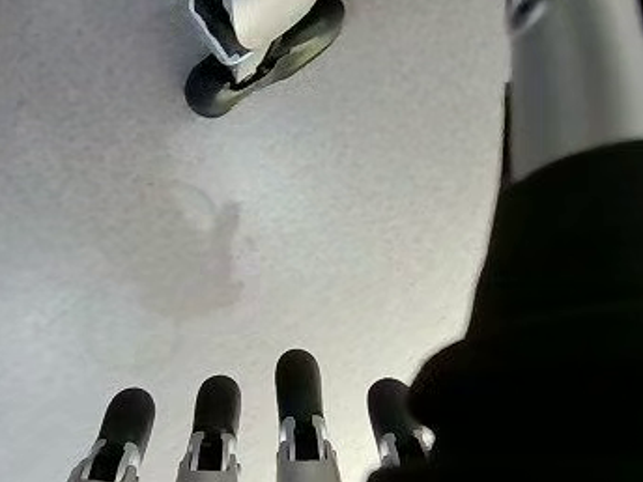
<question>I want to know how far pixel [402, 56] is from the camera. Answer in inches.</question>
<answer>Roughly 25.6 inches.</answer>
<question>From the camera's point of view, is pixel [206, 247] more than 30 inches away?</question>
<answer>No.</answer>
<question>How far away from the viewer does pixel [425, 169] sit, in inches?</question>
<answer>Roughly 26.1 inches.</answer>
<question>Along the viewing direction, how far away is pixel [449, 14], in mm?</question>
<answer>Roughly 652 millimetres.</answer>
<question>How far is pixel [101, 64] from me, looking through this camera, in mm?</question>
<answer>Roughly 603 millimetres.</answer>
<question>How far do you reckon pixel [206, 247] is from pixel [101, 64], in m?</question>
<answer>Roughly 0.228 metres.</answer>
